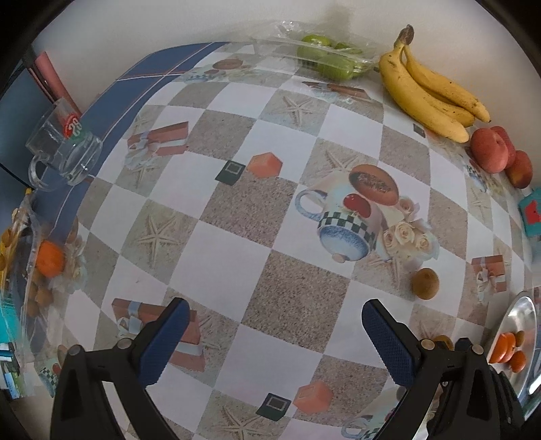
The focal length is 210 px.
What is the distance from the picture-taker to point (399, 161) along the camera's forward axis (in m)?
0.181

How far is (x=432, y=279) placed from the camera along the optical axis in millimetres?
130

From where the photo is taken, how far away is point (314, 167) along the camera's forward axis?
0.180 metres

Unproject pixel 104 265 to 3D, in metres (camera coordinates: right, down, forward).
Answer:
(-0.169, 0.027, 0.156)

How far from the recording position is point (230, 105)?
202mm

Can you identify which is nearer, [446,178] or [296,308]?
[296,308]

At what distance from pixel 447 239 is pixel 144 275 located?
29.2cm

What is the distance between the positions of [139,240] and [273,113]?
18.8 centimetres

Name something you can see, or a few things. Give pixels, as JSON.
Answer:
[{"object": "glass mug", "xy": [64, 149]}]

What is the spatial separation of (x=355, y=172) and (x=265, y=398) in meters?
0.210

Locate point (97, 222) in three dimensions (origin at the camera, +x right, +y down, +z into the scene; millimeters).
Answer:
(-197, -18, 170)

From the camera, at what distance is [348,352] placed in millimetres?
136

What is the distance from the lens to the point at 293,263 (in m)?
0.157

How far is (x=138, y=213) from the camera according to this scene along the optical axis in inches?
6.72

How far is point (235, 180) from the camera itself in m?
0.177

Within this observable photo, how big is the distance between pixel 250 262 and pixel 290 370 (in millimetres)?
89

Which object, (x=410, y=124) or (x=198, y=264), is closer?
(x=198, y=264)

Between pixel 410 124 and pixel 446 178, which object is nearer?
pixel 446 178
